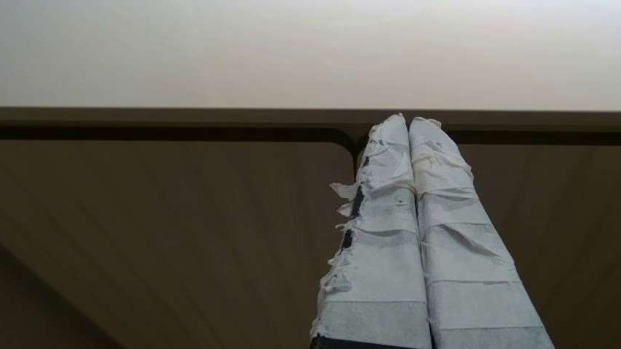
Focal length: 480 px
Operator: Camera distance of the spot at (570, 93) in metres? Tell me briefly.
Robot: Roughly 0.358 m.
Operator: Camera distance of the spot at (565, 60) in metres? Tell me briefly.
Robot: Roughly 0.379 m.
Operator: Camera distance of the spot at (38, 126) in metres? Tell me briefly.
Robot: Roughly 0.455 m.
